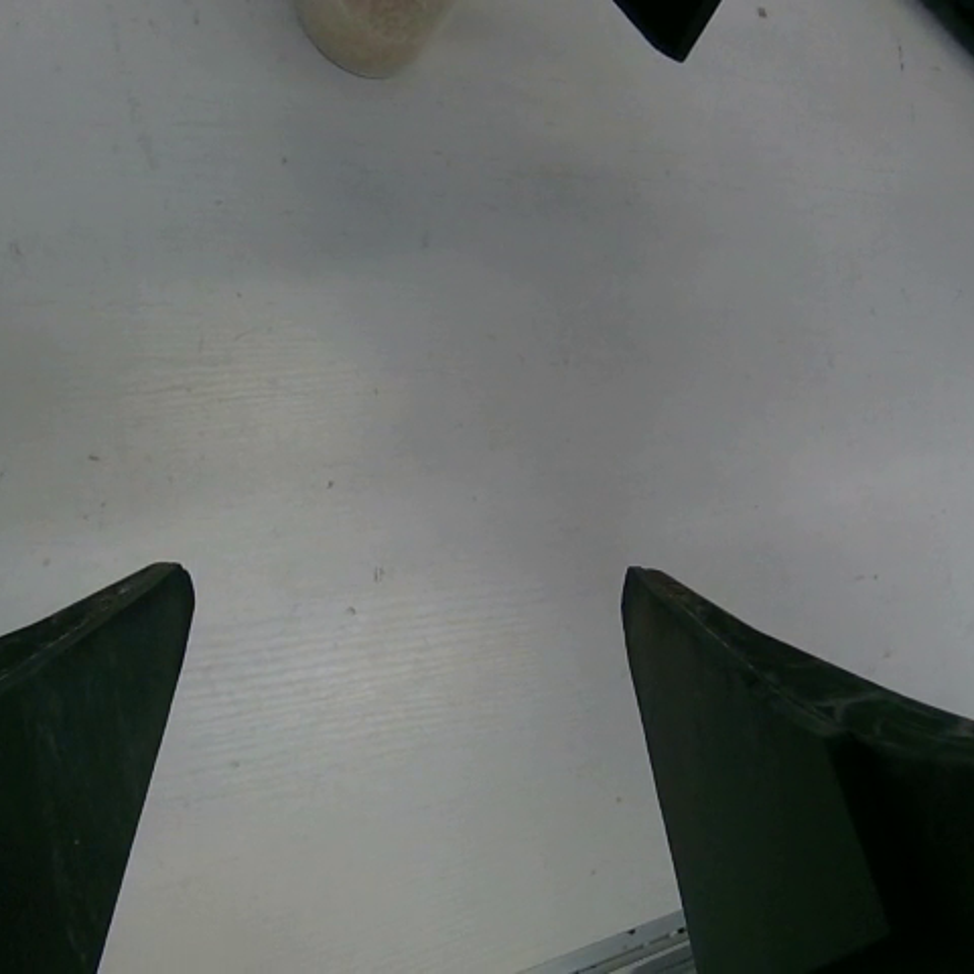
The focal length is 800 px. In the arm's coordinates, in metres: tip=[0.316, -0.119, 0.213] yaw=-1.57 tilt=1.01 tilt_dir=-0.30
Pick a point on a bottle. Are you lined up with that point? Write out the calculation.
Bottle: pixel (372, 39)
Going straight down, the gripper lands at: (222, 558)
Error right in the picture ≈ 0.049 m
Error up in the picture ≈ 0.210 m
Picture right, in the arm's axes = (cos(yaw), sin(yaw)) = (cos(-1.57), sin(-1.57)) = (0.001, -1.000)
Picture up, in the arm's axes = (-sin(yaw), cos(yaw)) = (1.000, 0.001)
Move = error right × picture right + error up × picture up = 0.049 × (0.001, -1.000) + 0.210 × (1.000, 0.001) = (0.210, -0.049) m
New position = tip + move = (0.316, -0.119) + (0.210, -0.049) = (0.526, -0.168) m
Length of the move = √(0.210² + (-0.049)²) = 0.216 m
Lined up (within 0.02 m)? 0.216 ≥ 0.02, so no
